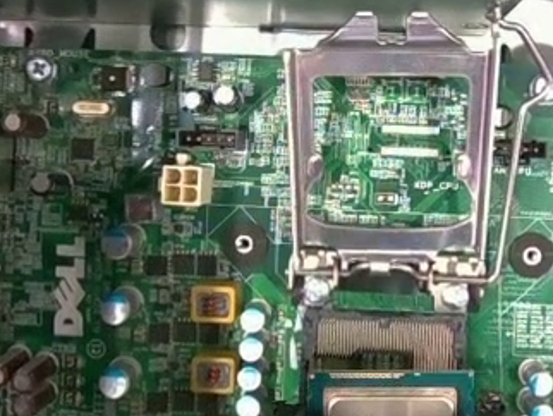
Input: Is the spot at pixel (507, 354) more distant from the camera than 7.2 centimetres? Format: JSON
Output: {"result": true}
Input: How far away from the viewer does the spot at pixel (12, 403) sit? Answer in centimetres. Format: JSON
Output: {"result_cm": 18.4}
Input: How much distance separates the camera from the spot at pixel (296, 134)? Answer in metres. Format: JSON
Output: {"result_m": 0.169}
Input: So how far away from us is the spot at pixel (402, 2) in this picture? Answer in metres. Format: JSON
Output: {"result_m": 0.147}
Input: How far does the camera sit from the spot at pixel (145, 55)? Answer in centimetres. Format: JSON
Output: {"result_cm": 18.3}
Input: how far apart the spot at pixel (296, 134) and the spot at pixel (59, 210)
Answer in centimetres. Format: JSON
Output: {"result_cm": 6.8}
